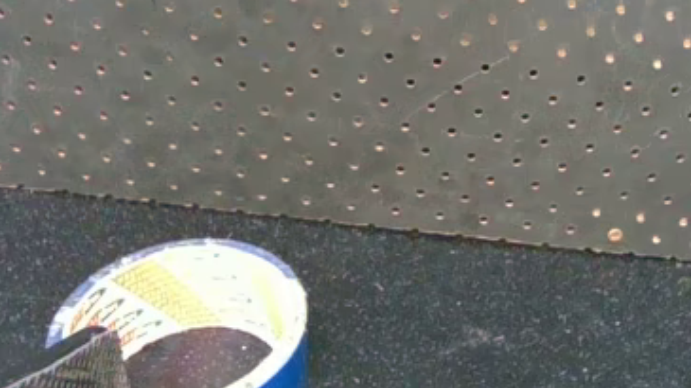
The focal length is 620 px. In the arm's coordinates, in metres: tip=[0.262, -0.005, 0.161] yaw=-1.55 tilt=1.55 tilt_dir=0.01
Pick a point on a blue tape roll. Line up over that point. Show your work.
Blue tape roll: at (184, 349)
Where the gripper would land: below the picture
Error right in the picture ≈ -0.088 m
Error up in the picture ≈ 0.122 m
Picture right, in the arm's axes = (cos(yaw), sin(yaw)) = (cos(-1.55), sin(-1.55)) = (0.021, -1.000)
Picture up, in the arm's axes = (-sin(yaw), cos(yaw)) = (1.000, 0.021)
Move = error right × picture right + error up × picture up = -0.088 × (0.021, -1.000) + 0.122 × (1.000, 0.021) = (0.120, 0.091) m
New position = tip + move = (0.262, -0.005) + (0.120, 0.091) = (0.382, 0.086) m
Length of the move = √(0.120² + 0.091²) = 0.151 m
Lined up already (within 0.02 m)? 0.151 ≥ 0.02, so no
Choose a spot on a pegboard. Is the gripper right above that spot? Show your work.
Pegboard: at (572, 25)
Where the gripper would land: below the picture
Error right in the picture ≈ 0.082 m
Error up in the picture ≈ 0.246 m
Picture right, in the arm's axes = (cos(yaw), sin(yaw)) = (cos(-1.55), sin(-1.55)) = (0.021, -1.000)
Picture up, in the arm's axes = (-sin(yaw), cos(yaw)) = (1.000, 0.021)
Move = error right × picture right + error up × picture up = 0.082 × (0.021, -1.000) + 0.246 × (1.000, 0.021) = (0.248, -0.077) m
New position = tip + move = (0.262, -0.005) + (0.248, -0.077) = (0.510, -0.082) m
Length of the move = √(0.248² + (-0.077)²) = 0.260 m
Lined up (within 0.02 m)? 0.260 ≥ 0.02, so no
